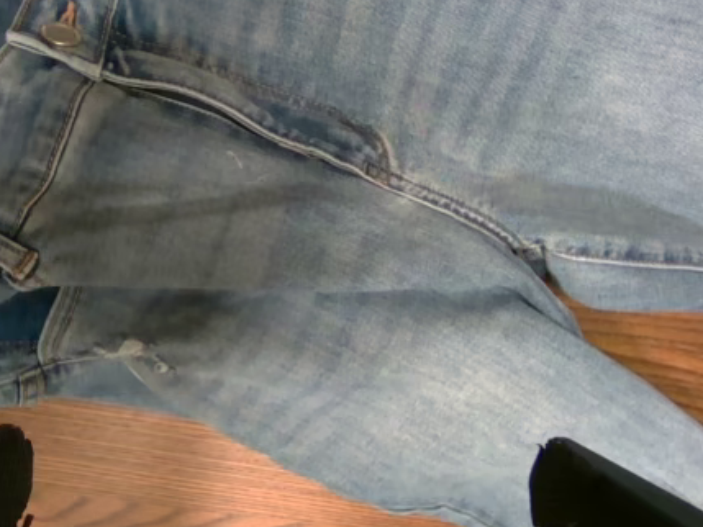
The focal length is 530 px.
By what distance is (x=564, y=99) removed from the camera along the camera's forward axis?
298 mm

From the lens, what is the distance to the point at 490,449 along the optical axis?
0.358 metres

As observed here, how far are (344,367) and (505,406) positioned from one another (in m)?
0.110

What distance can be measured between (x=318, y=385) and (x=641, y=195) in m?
0.213

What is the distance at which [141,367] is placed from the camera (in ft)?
0.863

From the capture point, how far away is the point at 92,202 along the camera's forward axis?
232 millimetres

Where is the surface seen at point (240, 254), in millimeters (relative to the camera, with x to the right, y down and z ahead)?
(-57, -5, 265)

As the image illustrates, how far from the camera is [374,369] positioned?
0.324 meters

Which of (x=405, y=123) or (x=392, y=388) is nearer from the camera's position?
(x=405, y=123)

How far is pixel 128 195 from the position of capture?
0.779 ft

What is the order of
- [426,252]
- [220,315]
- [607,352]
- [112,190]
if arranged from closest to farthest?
[112,190] → [220,315] → [426,252] → [607,352]

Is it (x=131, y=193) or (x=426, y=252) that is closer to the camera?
(x=131, y=193)

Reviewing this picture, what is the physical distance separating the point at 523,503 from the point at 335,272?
0.721 ft

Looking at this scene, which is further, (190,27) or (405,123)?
(405,123)

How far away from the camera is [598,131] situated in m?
0.307

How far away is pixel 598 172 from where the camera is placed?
31.4 centimetres

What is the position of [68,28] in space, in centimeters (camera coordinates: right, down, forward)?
(-13.4, -11.1, 23.7)

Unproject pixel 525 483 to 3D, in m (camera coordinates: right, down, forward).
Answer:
(0.115, 0.148, 0.371)

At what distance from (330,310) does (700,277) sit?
0.226 m

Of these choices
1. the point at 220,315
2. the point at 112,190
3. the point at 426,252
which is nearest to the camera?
the point at 112,190

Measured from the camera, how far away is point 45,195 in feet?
0.743

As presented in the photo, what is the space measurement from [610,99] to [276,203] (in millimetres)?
188
